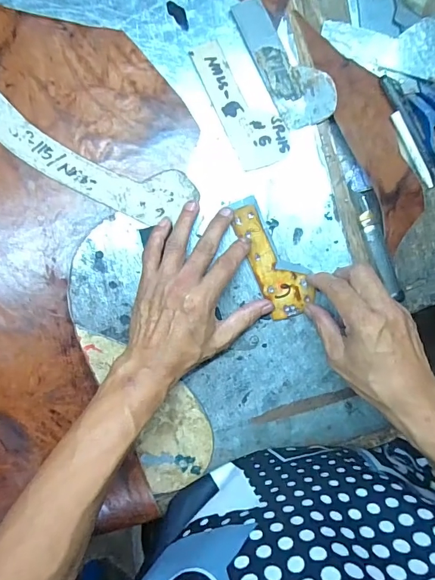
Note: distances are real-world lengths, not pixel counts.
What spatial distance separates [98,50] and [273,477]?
40.8 centimetres

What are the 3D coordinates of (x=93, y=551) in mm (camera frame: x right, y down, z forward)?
(-240, 506, 786)

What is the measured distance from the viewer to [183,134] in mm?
386

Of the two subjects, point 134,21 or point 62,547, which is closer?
point 62,547

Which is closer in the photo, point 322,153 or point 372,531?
point 372,531

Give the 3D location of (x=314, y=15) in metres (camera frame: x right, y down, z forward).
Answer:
(0.098, -0.279, 0.412)

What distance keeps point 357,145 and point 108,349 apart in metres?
0.323

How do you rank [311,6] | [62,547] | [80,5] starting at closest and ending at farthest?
[62,547], [80,5], [311,6]

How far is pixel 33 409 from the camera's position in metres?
0.396

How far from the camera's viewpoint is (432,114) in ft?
1.374

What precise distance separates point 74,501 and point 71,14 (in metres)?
0.414

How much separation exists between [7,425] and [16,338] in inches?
3.44

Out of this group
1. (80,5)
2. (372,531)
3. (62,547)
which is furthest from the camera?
(80,5)

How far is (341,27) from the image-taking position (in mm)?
411

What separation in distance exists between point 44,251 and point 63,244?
0.062 ft

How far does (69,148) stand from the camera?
0.377 metres

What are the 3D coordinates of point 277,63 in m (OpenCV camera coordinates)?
(0.057, -0.215, 0.385)

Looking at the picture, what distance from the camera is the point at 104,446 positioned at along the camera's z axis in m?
0.326

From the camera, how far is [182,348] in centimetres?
36.0

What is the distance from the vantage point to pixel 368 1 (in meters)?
0.412

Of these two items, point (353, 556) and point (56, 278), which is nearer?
point (353, 556)

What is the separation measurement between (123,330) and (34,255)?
110 mm

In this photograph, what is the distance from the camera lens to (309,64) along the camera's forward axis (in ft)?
1.281
